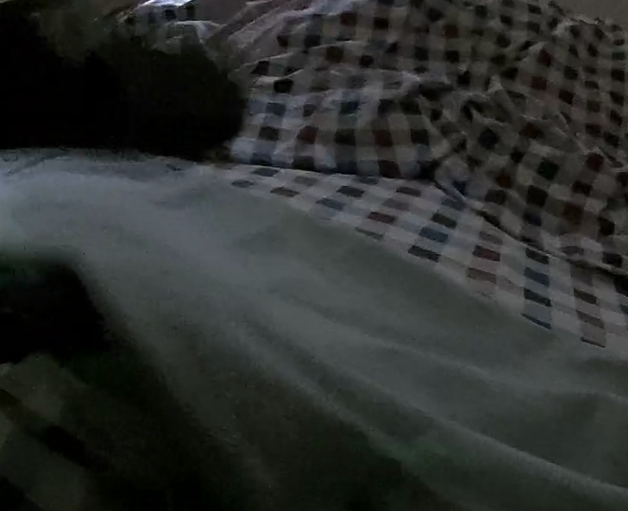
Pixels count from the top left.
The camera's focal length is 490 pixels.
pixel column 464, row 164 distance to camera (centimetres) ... 56.0
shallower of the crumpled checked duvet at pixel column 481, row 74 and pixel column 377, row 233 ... pixel column 377, row 233
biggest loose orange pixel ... Not in the image.
